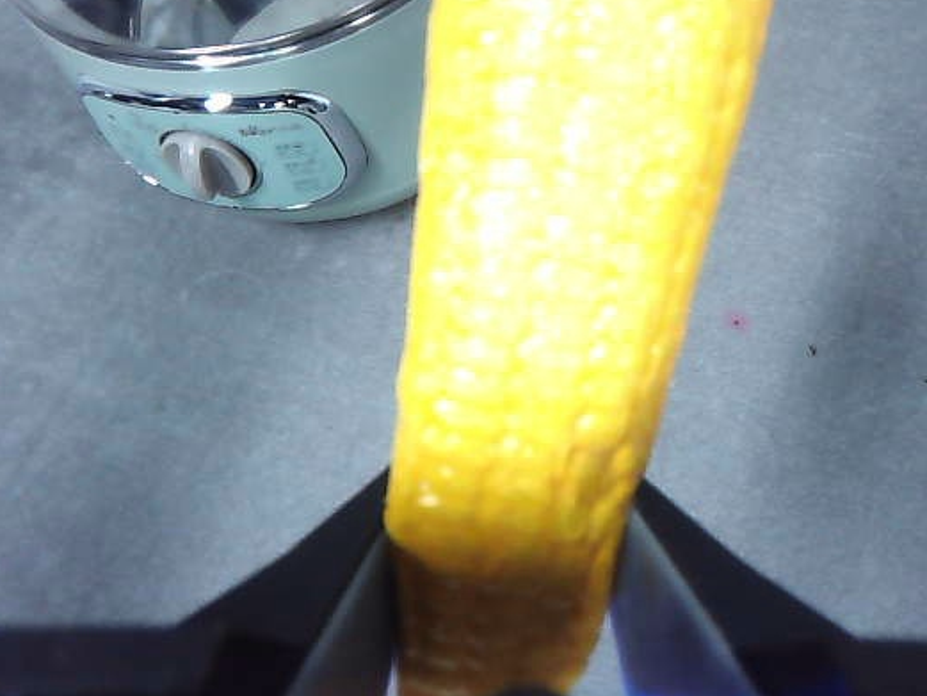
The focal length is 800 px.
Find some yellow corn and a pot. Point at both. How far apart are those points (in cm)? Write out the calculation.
Yellow corn: pixel (575, 258), depth: about 9.0 cm
Pot: pixel (255, 152), depth: about 34.4 cm
Gap in the image plane: about 13.6 cm
Depth gap = 34.4 - 9.0 = 25.4 cm
Total distance = sqrt(gap in the image plane^2 + depth gap^2) = sqrt(13.6^2 + 25.4^2) = 28.8 cm
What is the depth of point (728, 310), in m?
0.391
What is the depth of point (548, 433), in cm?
9.4
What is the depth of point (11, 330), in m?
0.420
